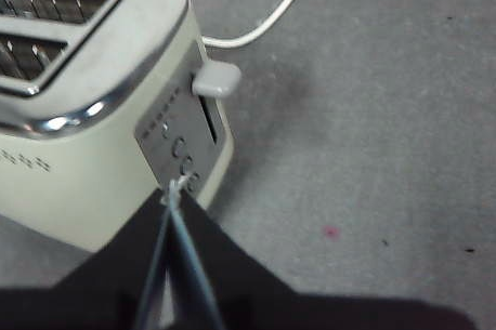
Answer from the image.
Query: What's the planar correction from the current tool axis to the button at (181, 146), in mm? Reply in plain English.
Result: The alignment correction needed for the button at (181, 146) in the gripper frame is 3 mm right and 75 mm down.
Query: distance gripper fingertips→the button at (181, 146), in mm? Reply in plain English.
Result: The gap from the gripper tips to the button at (181, 146) is around 196 mm.
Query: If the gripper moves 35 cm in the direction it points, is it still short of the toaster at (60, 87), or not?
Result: No.
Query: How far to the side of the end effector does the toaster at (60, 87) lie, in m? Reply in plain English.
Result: The left/right gap between the gripper fingers and the toaster at (60, 87) measures 0.067 m left.
